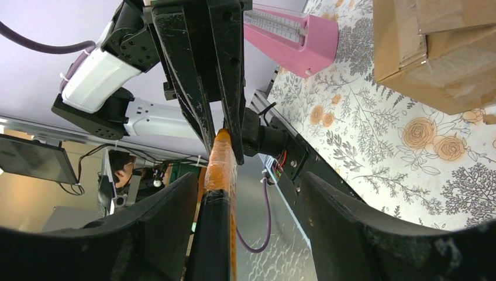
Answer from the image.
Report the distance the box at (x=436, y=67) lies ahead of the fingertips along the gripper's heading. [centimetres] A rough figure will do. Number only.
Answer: 9
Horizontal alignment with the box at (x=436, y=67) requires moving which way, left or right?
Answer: right
